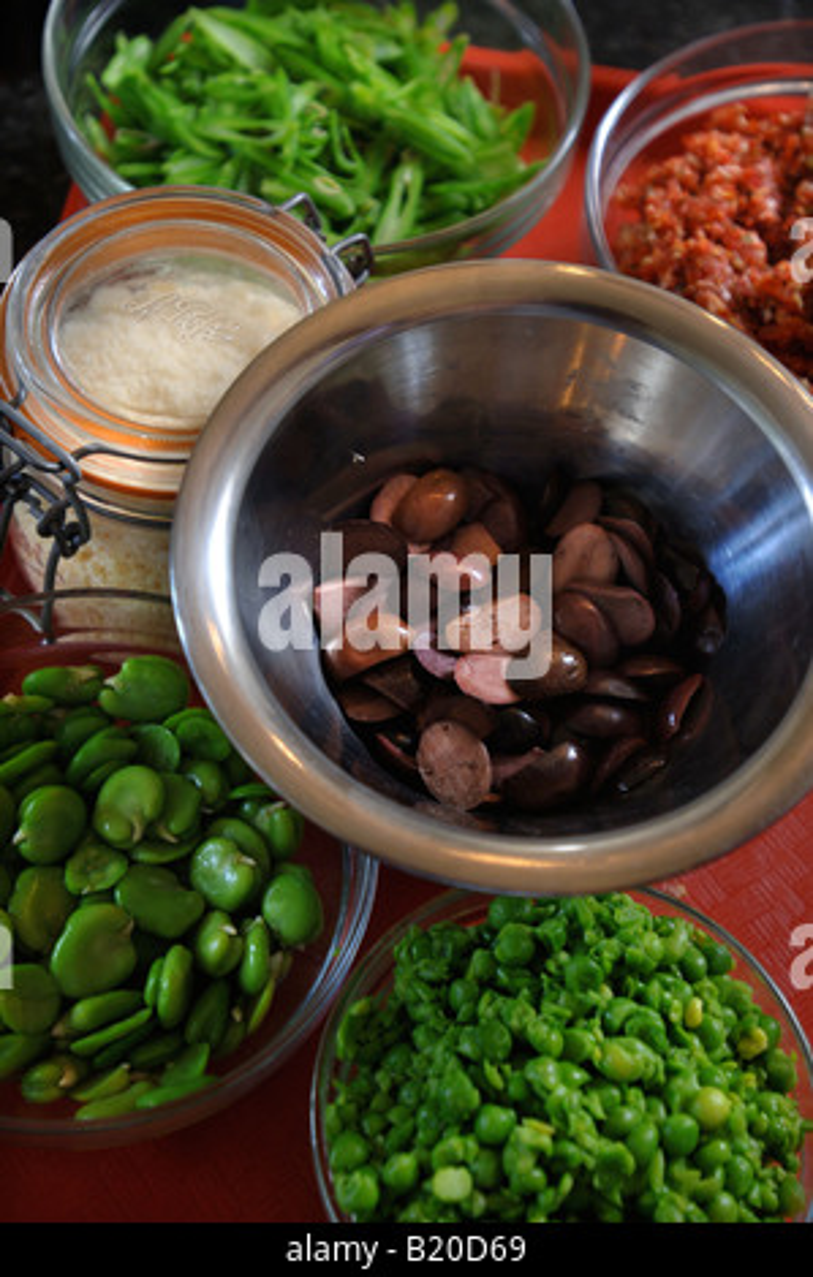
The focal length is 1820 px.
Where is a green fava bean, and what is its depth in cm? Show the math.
Position in the image: (93, 952)
Edges: (69, 995), (118, 906)
Size in pixels = sqrt((118 - 69)^2 + (995 - 906)^2) = 102 px
Physical size: about 2.3 cm
Distance = focal length * physical size / size in pixels = 1820 * 2.3 / 102 = 41.0 cm
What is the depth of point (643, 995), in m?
0.415
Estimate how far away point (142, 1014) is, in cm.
40.6
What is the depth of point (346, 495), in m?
0.470
